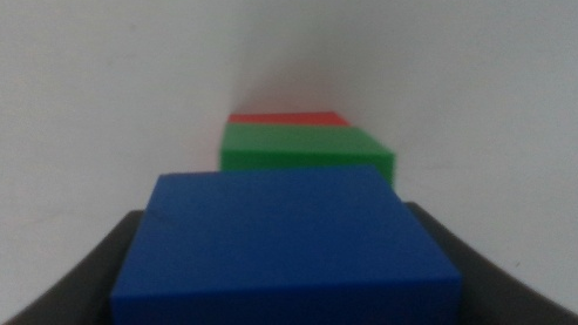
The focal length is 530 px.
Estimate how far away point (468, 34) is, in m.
0.257
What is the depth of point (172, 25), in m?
0.245
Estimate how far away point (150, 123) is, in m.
0.250
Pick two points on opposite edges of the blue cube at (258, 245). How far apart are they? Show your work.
Real size ≈ 5.6 cm
Opposite edges: (131, 245), (436, 245)
Apparent size = 436 - 131 = 305 px
